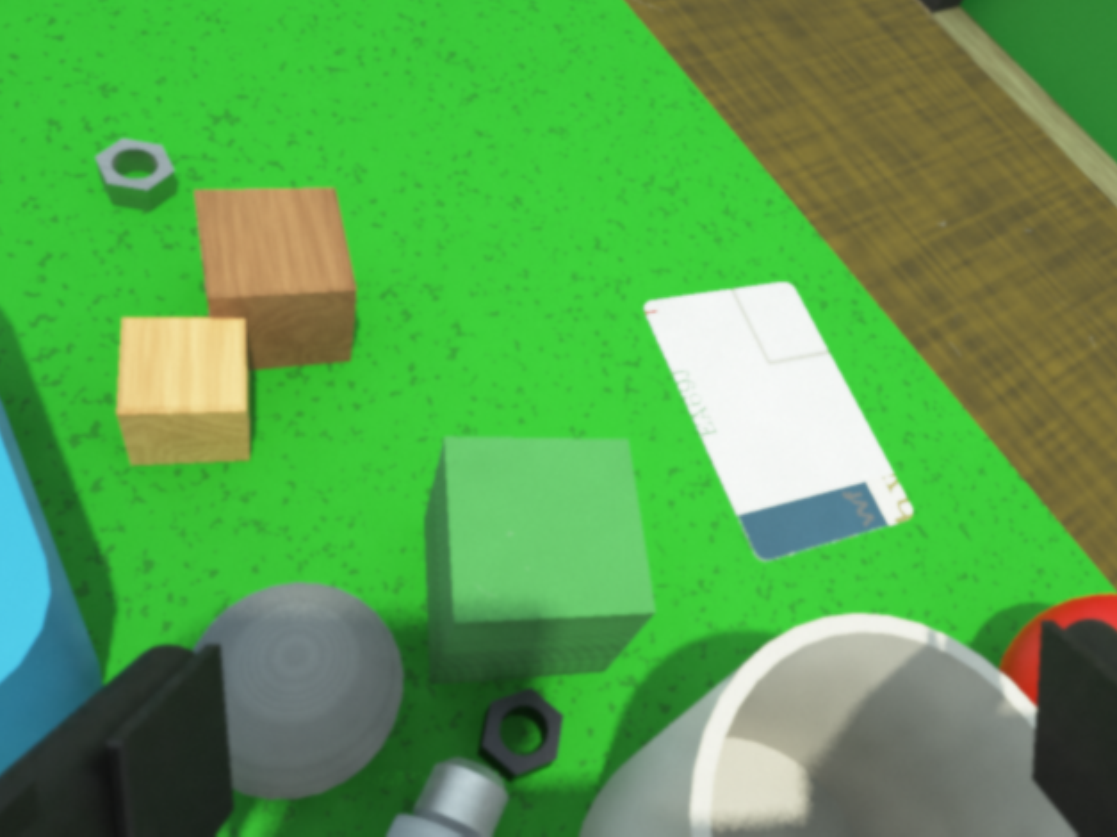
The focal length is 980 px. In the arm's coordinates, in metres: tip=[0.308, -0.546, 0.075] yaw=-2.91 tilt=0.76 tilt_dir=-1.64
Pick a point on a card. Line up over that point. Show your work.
Card: at (775, 419)
Where the gripper would land, going straight down: (517, 828)
Error right in the image ≈ 0.071 m
Error up in the image ≈ 0.111 m
Image right, in the arm's axes = (cos(yaw), sin(yaw)) = (cos(-2.91), sin(-2.91)) = (-0.973, -0.230)
Image up, in the arm's axes = (-sin(yaw), cos(yaw)) = (0.230, -0.973)
Move = error right × image right + error up × image up = 0.071 × (-0.973, -0.230) + 0.111 × (0.230, -0.973) = (-0.044, -0.124) m
New position = tip + move = (0.308, -0.546) + (-0.044, -0.124) = (0.264, -0.670) m
Length of the move = √((-0.044)² + (-0.124)²) = 0.132 m
Lined up before moving (within 0.02 m)? 0.132 ≥ 0.02, so no
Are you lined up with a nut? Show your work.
Nut: at (538, 716)
Where the gripper would land, going straight down: (517, 828)
Error right in the image ≈ 0.003 m
Error up in the image ≈ 0.022 m
Image right, in the arm's axes = (cos(yaw), sin(yaw)) = (cos(-2.91), sin(-2.91)) = (-0.973, -0.230)
Image up, in the arm's axes = (-sin(yaw), cos(yaw)) = (0.230, -0.973)
Move = error right × image right + error up × image up = 0.003 × (-0.973, -0.230) + 0.022 × (0.230, -0.973) = (0.002, -0.022) m
New position = tip + move = (0.308, -0.546) + (0.002, -0.022) = (0.310, -0.568) m
Length of the move = √(0.002² + (-0.022)²) = 0.022 m
Lined up (within 0.02 m)? 0.022 ≥ 0.02, so no
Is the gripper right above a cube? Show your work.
Cube: at (533, 558)
Where the gripper would land, going straight down: (517, 828)
Error right in the image ≈ -0.006 m
Error up in the image ≈ 0.045 m
Image right, in the arm's axes = (cos(yaw), sin(yaw)) = (cos(-2.91), sin(-2.91)) = (-0.973, -0.230)
Image up, in the arm's axes = (-sin(yaw), cos(yaw)) = (0.230, -0.973)
Move = error right × image right + error up × image up = -0.006 × (-0.973, -0.230) + 0.045 × (0.230, -0.973) = (0.016, -0.042) m
New position = tip + move = (0.308, -0.546) + (0.016, -0.042) = (0.324, -0.588) m
Length of the move = √(0.016² + (-0.042)²) = 0.045 m
Lined up (within 0.02 m)? 0.045 ≥ 0.02, so no
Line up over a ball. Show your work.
Ball: at (305, 688)
Where the gripper would land, going straight down: (517, 828)
Error right in the image ≈ -0.044 m
Error up in the image ≈ 0.017 m
Image right, in the arm's axes = (cos(yaw), sin(yaw)) = (cos(-2.91), sin(-2.91)) = (-0.973, -0.230)
Image up, in the arm's axes = (-sin(yaw), cos(yaw)) = (0.230, -0.973)
Move = error right × image right + error up × image up = -0.044 × (-0.973, -0.230) + 0.017 × (0.230, -0.973) = (0.047, -0.006) m
New position = tip + move = (0.308, -0.546) + (0.047, -0.006) = (0.355, -0.552) m
Length of the move = √(0.047² + (-0.006)²) = 0.047 m
Lined up before moving (within 0.02 m)? 0.047 ≥ 0.02, so no
